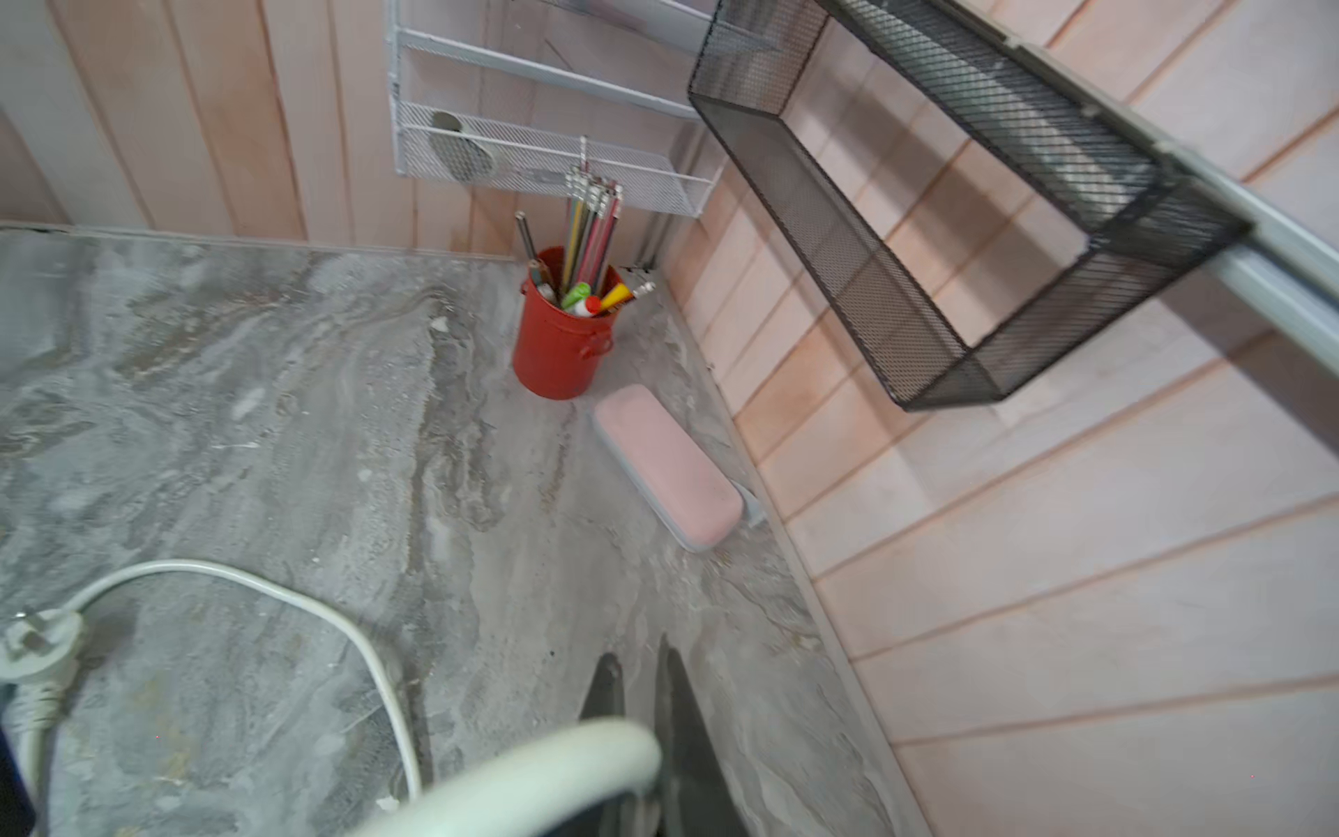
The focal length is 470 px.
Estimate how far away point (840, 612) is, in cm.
48.2
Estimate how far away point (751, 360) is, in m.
0.57
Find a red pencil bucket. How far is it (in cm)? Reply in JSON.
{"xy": [565, 344], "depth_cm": 43.9}
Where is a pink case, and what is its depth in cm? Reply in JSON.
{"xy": [681, 480], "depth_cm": 44.9}
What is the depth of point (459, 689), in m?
0.33
